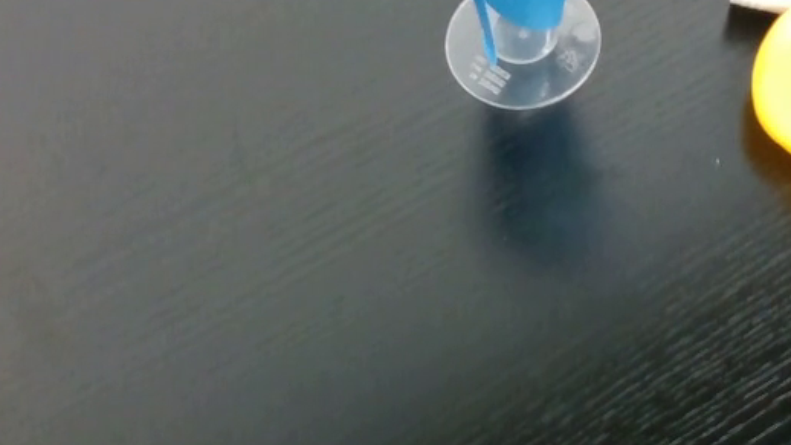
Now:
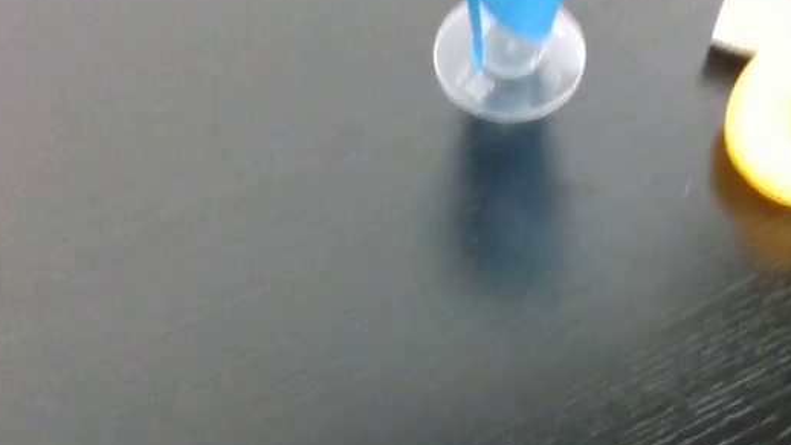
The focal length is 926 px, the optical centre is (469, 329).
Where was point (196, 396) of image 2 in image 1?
[251, 426]
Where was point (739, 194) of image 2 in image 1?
[774, 160]
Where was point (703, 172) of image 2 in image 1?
[734, 139]
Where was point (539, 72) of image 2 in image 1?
[555, 58]
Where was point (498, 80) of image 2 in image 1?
[513, 71]
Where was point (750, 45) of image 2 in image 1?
[772, 2]
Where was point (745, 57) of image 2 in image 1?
[770, 14]
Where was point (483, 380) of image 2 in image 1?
[528, 383]
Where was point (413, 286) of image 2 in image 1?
[449, 294]
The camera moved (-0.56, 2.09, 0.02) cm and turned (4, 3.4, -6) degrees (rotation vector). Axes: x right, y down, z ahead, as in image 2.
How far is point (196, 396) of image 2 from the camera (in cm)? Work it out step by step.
In image 1: (251, 426)
Lens distortion: small
With the camera's turn undone = (251, 426) rotated by (-4, -3.4, 6) degrees = (177, 467)
Shift in y = 467 - 396 = 71 px
Pixels from centre = 467 - 329 = 138 px
Depth = (focal length * move down - pixels from centre * move ahead) / shift = (926 * 2.09 - 138 * 0.02) / 71 = (1935.34 - 2.76) / 71 = 1932.58 / 71 = 27.2 cm
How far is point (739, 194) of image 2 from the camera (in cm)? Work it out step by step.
In image 1: (774, 160)
Lens distortion: small
With the camera's turn undone = (774, 160) rotated by (-4, -3.4, 6) degrees = (724, 257)
Shift in y = 257 - 194 = 63 px
Pixels from centre = 257 - 329 = -72 px
Depth = (focal length * move down - pixels from centre * move ahead) / shift = (926 * 2.09 - (-72) * 0.02) / 63 = (1935.34 - (-1.44)) / 63 = 1936.78 / 63 = 30.7 cm
